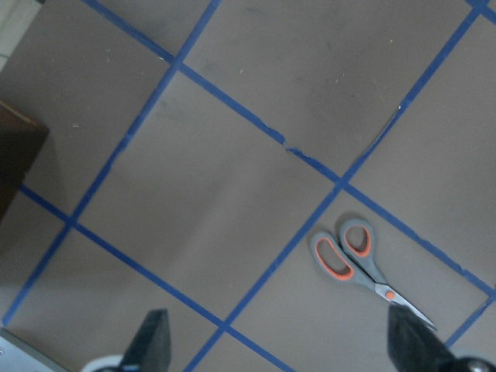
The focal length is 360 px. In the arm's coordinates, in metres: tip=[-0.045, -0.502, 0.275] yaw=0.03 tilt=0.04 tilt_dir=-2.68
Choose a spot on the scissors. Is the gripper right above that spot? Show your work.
Scissors: at (362, 271)
Going straight down, the gripper lands at: (269, 206)
Gap right in the picture ≈ 0.112 m
Gap up in the picture ≈ -0.081 m
Picture right, in the arm's axes = (cos(yaw), sin(yaw)) = (cos(0.03), sin(0.03)) = (1.000, 0.030)
Picture up, in the arm's axes = (-sin(yaw), cos(yaw)) = (-0.030, 1.000)
Move = gap right × picture right + gap up × picture up = 0.112 × (1.000, 0.030) + (-0.081) × (-0.030, 1.000) = (0.114, -0.078) m
Target = tip + move = (-0.045, -0.502) + (0.114, -0.078) = (0.069, -0.580) m
Distance to move = √(0.114² + (-0.078)²) = 0.138 m
Lined up (within 0.02 m)? 0.138 ≥ 0.02, so no
